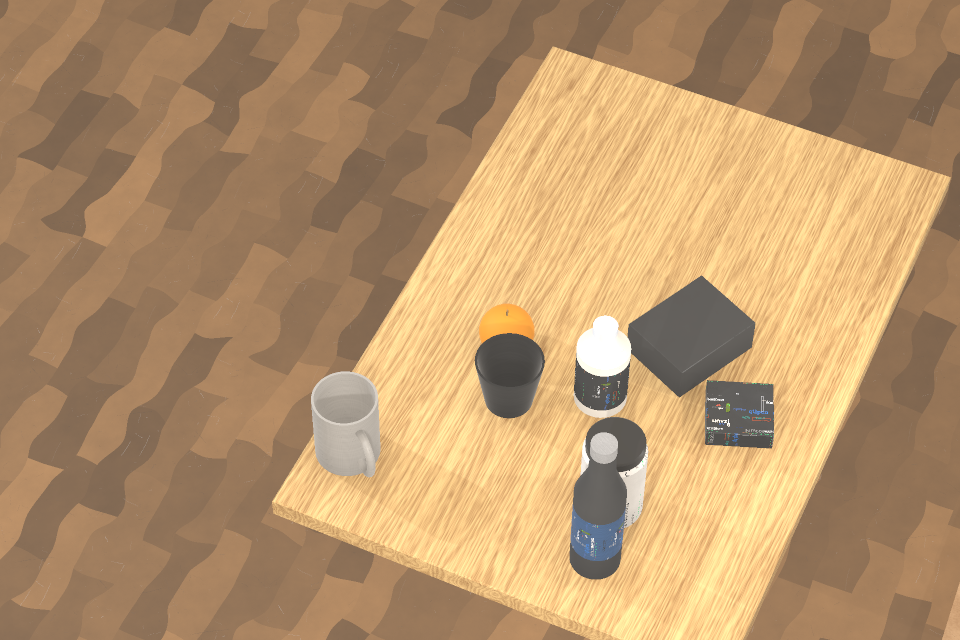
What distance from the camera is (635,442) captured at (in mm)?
2712

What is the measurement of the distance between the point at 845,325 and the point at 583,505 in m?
0.52

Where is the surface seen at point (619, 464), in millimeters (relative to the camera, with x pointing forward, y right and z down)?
(2693, 158, 164)

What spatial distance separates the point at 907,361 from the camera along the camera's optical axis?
3.73 meters

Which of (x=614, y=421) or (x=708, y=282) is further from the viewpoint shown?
(x=708, y=282)

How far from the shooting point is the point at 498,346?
2.89 metres

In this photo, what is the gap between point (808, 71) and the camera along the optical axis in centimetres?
412.2

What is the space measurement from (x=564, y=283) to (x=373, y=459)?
40.4 centimetres

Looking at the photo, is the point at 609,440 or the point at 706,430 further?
the point at 706,430

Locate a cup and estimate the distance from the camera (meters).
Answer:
(509, 373), 2.922 meters

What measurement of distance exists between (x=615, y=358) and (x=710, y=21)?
1.51 m

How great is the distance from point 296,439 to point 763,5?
123.0 centimetres

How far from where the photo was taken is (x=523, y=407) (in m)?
2.88

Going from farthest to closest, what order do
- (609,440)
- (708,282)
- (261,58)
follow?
1. (261,58)
2. (708,282)
3. (609,440)

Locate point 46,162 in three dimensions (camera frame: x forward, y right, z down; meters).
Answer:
(3.981, -0.726, -0.264)

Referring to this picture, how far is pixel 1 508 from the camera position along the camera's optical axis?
11.653ft

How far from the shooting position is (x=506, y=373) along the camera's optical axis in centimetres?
292.2

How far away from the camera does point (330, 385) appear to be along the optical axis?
2.82 meters
